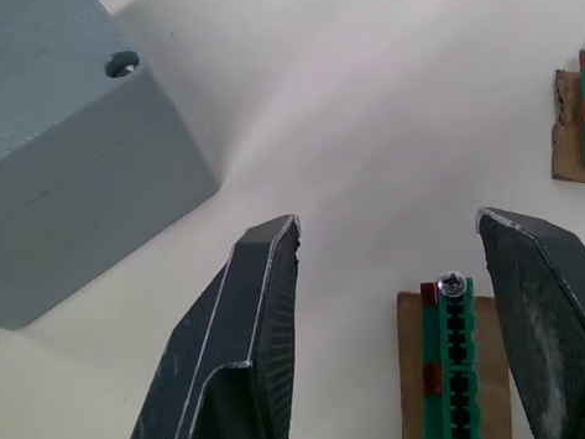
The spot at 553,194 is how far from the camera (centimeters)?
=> 13.7 centimeters
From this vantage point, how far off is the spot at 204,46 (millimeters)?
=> 180 millimeters
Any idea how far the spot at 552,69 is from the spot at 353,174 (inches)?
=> 3.1 inches
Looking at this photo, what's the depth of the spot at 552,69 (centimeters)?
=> 15.5 centimeters
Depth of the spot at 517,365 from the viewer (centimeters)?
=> 8.1 centimeters
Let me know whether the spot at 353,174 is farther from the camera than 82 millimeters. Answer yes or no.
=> Yes
